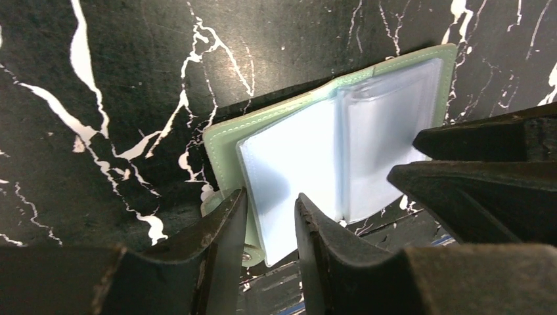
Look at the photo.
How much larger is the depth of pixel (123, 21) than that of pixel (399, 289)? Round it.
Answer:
about 0.07 metres
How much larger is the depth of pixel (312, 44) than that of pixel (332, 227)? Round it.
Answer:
about 0.05 metres
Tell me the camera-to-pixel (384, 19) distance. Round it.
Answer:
about 0.15 metres
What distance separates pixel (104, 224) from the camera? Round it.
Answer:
about 0.14 metres
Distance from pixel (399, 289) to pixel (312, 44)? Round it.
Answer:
about 0.13 metres
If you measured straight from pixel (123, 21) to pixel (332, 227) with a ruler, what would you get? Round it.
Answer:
about 0.11 metres
